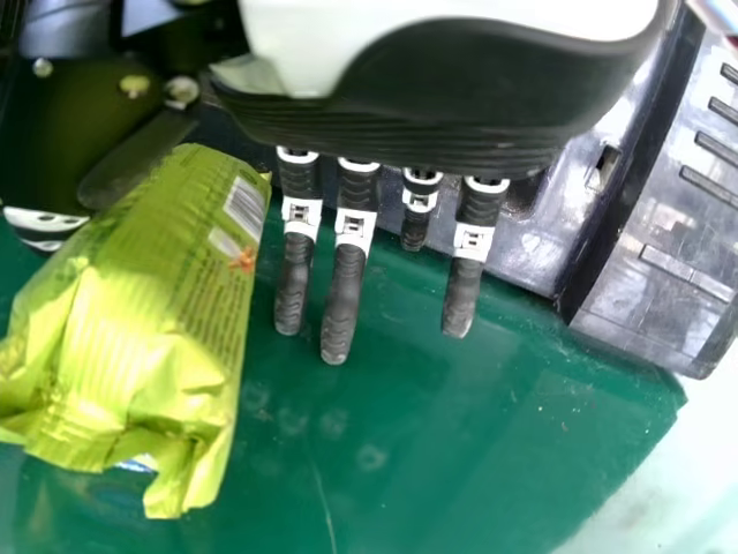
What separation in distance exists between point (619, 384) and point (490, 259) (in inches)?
3.83

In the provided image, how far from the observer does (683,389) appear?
0.20m

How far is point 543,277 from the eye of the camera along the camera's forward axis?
0.740 ft

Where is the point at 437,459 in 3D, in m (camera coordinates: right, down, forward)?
(0.015, 0.062, 0.115)

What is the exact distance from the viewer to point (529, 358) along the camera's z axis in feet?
0.60

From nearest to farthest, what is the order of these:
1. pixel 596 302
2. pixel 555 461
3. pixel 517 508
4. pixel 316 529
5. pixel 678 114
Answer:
pixel 316 529 < pixel 517 508 < pixel 555 461 < pixel 678 114 < pixel 596 302

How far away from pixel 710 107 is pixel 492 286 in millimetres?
151

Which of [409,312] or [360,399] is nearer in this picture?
[360,399]

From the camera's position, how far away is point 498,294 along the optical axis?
0.23 m

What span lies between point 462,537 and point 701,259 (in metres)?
0.17

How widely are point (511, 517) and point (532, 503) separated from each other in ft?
0.03

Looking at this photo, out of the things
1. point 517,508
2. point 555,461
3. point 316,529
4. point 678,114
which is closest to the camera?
point 316,529

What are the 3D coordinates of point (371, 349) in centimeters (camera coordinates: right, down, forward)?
(-0.5, 3.7, 15.6)

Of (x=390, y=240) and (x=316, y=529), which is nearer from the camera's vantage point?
(x=316, y=529)

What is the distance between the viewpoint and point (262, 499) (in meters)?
0.09

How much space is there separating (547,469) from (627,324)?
4.02 inches

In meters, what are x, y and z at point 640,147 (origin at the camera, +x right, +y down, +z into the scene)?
(0.127, -0.051, 0.183)

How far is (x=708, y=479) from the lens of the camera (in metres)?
0.13

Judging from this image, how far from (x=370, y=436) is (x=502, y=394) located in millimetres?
63

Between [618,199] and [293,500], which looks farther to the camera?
[618,199]

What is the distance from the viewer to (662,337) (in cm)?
18.7

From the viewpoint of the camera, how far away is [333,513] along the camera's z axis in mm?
89

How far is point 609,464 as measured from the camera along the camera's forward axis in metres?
0.13
